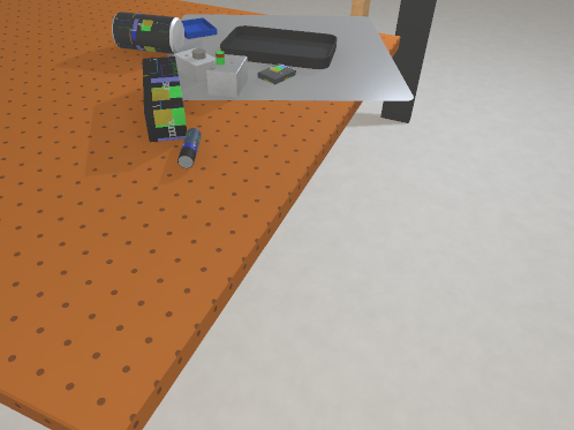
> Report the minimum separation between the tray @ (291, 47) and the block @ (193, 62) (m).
0.054 meters.
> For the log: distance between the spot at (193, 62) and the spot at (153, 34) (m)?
0.127 meters.
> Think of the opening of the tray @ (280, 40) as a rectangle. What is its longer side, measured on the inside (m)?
0.209 meters.
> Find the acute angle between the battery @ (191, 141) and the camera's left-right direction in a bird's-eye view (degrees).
90 degrees.
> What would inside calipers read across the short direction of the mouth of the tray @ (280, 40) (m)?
0.129 meters.
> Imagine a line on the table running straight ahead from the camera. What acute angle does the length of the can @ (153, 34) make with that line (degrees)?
80 degrees.
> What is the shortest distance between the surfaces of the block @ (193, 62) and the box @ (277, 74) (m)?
0.070 meters.
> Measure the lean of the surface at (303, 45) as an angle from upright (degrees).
88 degrees.
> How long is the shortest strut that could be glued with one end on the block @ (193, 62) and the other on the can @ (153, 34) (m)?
0.044 meters.
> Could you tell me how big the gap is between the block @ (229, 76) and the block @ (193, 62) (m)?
0.007 meters.
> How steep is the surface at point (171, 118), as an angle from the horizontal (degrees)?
90 degrees.
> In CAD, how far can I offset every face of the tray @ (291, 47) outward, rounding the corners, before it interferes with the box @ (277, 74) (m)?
0.017 meters.
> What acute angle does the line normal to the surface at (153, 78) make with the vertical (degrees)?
0 degrees.
